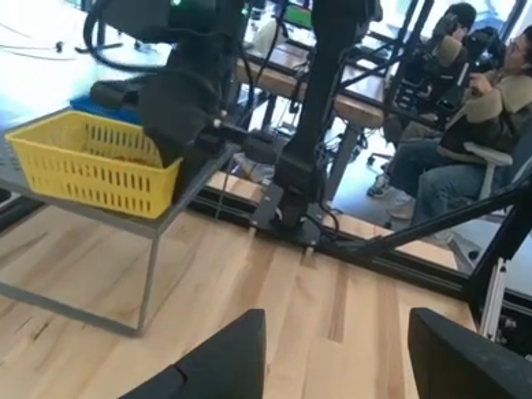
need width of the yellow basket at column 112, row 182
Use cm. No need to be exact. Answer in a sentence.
The yellow basket at column 112, row 182 is approximately 15 cm in width.

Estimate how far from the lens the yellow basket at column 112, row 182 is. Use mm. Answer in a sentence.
Along the camera's viewing axis, the yellow basket at column 112, row 182 is 412 mm out.

